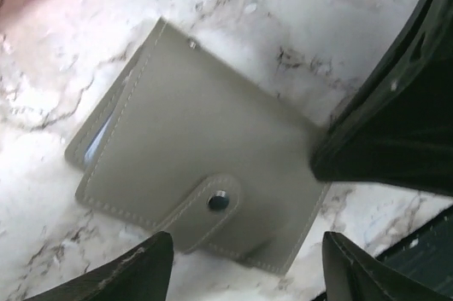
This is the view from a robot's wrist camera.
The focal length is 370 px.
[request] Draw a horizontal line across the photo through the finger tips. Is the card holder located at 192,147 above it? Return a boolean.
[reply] true
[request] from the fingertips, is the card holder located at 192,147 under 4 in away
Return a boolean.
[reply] true
